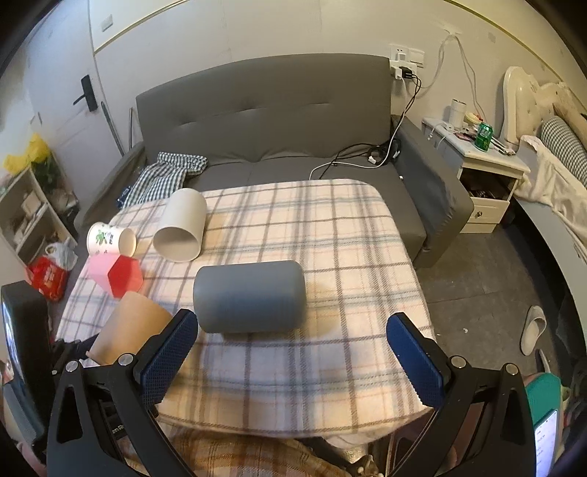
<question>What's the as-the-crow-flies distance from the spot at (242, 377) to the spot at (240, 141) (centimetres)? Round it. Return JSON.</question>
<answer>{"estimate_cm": 90}</answer>
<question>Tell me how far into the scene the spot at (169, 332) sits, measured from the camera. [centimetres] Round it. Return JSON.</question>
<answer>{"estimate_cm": 8}</answer>
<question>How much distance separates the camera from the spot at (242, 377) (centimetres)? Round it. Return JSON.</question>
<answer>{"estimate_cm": 19}</answer>
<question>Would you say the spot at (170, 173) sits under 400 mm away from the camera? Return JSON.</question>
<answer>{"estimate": false}</answer>
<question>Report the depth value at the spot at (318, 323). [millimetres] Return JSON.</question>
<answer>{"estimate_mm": 231}</answer>
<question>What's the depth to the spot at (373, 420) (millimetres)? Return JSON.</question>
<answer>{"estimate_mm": 154}</answer>
